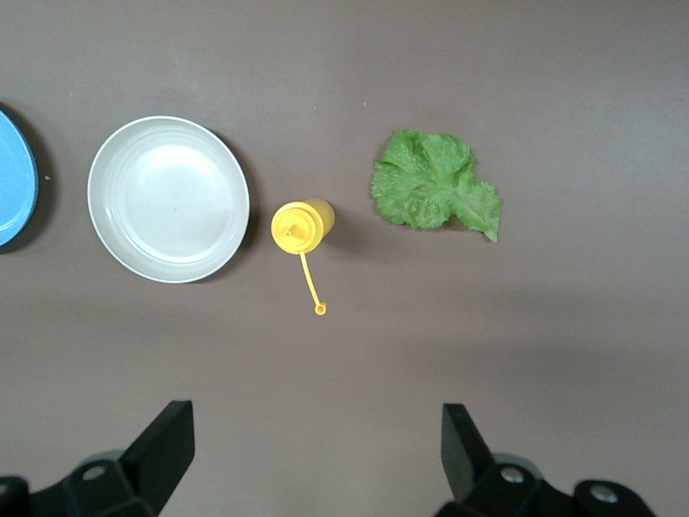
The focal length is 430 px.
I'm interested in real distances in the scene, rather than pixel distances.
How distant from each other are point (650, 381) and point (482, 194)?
0.325m

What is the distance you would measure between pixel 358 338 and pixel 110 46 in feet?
1.522

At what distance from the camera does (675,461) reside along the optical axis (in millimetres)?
546

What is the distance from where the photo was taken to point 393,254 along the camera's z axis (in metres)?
0.524

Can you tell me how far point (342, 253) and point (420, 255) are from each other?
0.315 ft

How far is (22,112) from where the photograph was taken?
52.5 centimetres

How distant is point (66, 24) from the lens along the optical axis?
0.502m

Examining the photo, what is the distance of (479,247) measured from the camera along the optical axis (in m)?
0.514

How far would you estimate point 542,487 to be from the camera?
0.103 metres

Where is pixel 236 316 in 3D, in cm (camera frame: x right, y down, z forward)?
(-14.0, 7.6, 55.4)

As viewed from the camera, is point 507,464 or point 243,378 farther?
point 243,378

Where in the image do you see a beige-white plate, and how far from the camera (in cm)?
[167, 198], 52.7 cm

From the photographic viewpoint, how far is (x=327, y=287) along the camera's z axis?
537 mm

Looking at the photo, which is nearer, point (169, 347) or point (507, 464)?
point (507, 464)

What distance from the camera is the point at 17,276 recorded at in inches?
22.27

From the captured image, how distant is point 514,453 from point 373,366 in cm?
22.4

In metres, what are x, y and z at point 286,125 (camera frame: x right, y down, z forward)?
(-0.068, -0.158, 0.505)

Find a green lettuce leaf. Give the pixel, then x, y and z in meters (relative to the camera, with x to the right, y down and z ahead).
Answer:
(435, 193), at (0.105, -0.075, 0.491)

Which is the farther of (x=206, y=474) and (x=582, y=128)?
(x=206, y=474)

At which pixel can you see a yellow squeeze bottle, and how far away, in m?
(301, 226), 0.372 m
